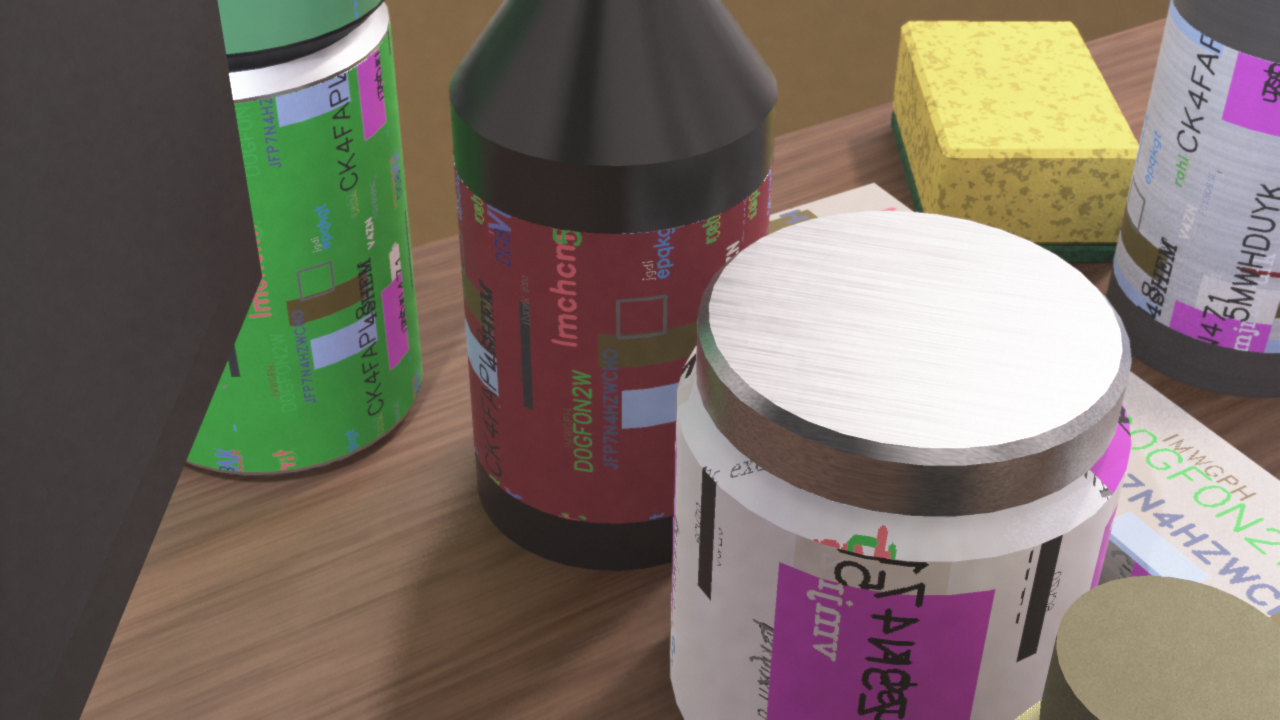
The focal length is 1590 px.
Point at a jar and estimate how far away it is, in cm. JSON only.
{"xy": [890, 472], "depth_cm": 25.7}
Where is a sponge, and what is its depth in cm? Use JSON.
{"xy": [1013, 133], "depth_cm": 46.2}
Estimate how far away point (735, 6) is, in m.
2.855
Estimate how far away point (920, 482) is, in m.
0.257
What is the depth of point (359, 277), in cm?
37.2
